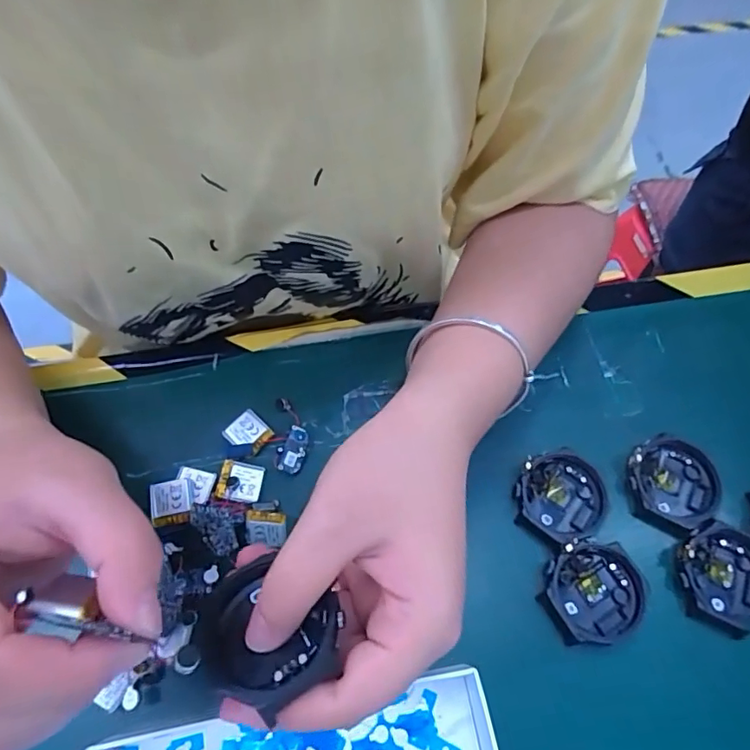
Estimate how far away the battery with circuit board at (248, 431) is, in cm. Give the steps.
Opposite edges: (230, 445), (259, 416)
Real size ≈ 2.4 cm
Size in pixels = √((259 - 230)² + (445 - 416)²) = 41 px
Focal length ≈ 520 px
Depth = focal length × real size / size in pixels = 520 × 2.4 / 41 = 30.4 cm
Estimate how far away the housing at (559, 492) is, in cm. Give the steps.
Opposite edges: (513, 498), (607, 498)
Real size ≈ 5.3 cm
Size in pixels = 607 - 513 = 94 px
Depth = focal length × real size / size in pixels = 520 × 5.3 / 94 = 29.3 cm
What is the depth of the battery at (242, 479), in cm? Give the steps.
Opposite edges: (218, 477), (261, 488)
Real size ≈ 2.5 cm
Size in pixels = √((261 - 218)² + (488 - 477)²) = 44 px
Depth = focal length × real size / size in pixels = 520 × 2.5 / 44 = 29.5 cm
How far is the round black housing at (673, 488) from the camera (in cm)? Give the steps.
Opposite edges: (677, 438), (677, 527)
Real size ≈ 5.1 cm
Size in pixels = 527 - 438 = 89 px
Depth = focal length × real size / size in pixels = 520 × 5.1 / 89 = 29.8 cm
